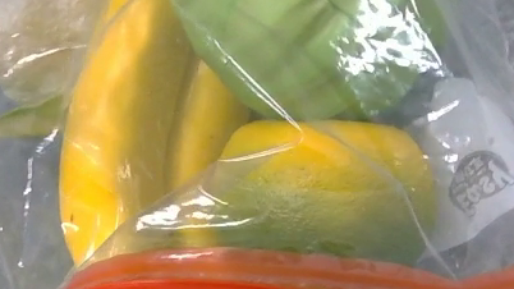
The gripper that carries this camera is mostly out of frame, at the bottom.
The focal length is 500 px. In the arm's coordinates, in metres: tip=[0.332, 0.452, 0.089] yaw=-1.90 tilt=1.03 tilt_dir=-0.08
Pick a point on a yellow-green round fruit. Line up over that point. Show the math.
Yellow-green round fruit: at (312, 191)
Where the gripper would land: (239, 282)
Error right in the picture: about 0.024 m
Error up in the picture: about 0.026 m
Picture right, in the arm's axes = (cos(yaw), sin(yaw)) = (cos(-1.90), sin(-1.90)) = (-0.323, -0.946)
Picture up, in the arm's axes = (-sin(yaw), cos(yaw)) = (0.946, -0.323)
Move = error right * picture right + error up * picture up = 0.024 * (-0.323, -0.946) + 0.026 * (0.946, -0.323) = (0.017, -0.031) m
New position = tip + move = (0.332, 0.452) + (0.017, -0.031) = (0.349, 0.421) m
Distance to move = sqrt(0.017^2 + (-0.031)^2) = 0.035 m
Lined up already (within 0.02 m)? 0.035 >= 0.02, so no
